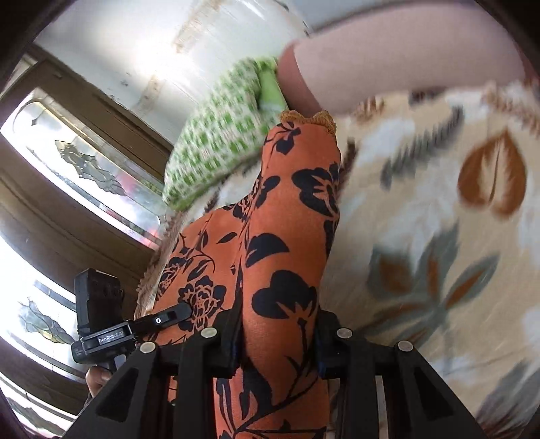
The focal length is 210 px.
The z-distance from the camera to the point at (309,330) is 3.7 in.
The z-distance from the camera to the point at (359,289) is 8.4 in.
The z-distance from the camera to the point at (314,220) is 4.4 in.
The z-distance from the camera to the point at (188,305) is 8.1 in.
